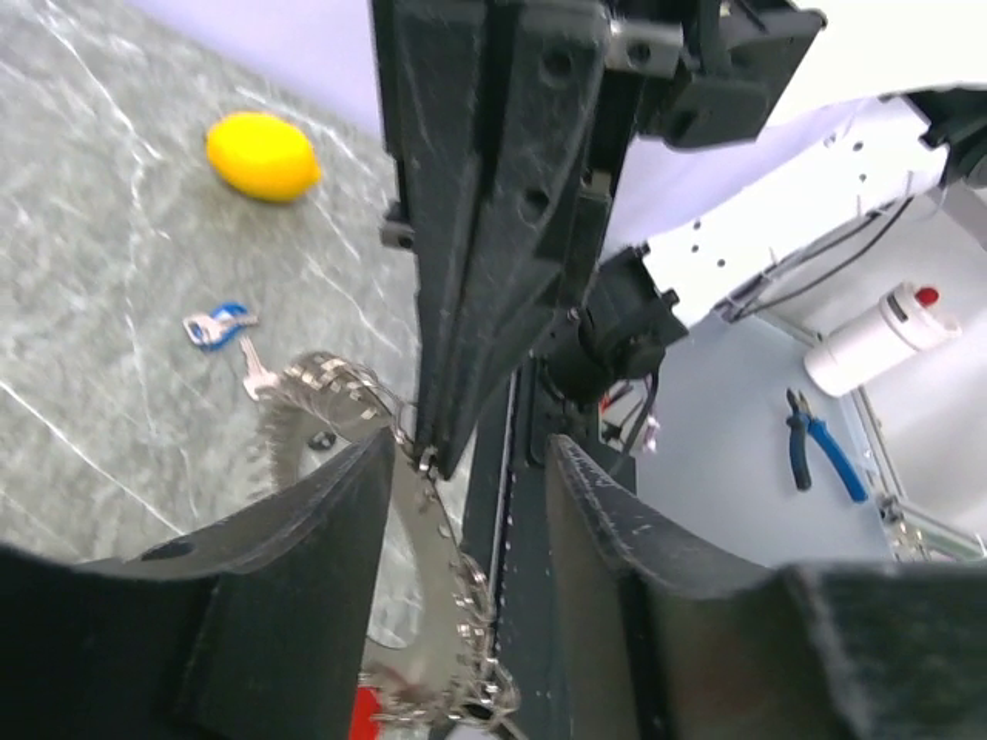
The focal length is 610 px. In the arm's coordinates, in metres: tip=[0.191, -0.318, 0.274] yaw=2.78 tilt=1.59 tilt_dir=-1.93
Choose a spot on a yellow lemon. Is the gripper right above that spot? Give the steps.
Yellow lemon: pixel (258, 153)
Where the gripper would land: (411, 511)
Offset right in the image ≈ -0.110 m
Offset up in the image ≈ 0.364 m
Image right, in the arm's axes = (cos(yaw), sin(yaw)) = (cos(2.78), sin(2.78)) = (-0.935, 0.354)
Image up, in the arm's axes = (-sin(yaw), cos(yaw)) = (-0.354, -0.935)
Move = offset right × image right + offset up × image up = -0.110 × (-0.935, 0.354) + 0.364 × (-0.354, -0.935) = (-0.026, -0.379) m
New position = tip + move = (0.191, -0.318) + (-0.026, -0.379) = (0.165, -0.697) m
Length of the move = √((-0.026)² + (-0.379)²) = 0.380 m
Lined up (within 0.02 m)? 0.380 ≥ 0.02, so no
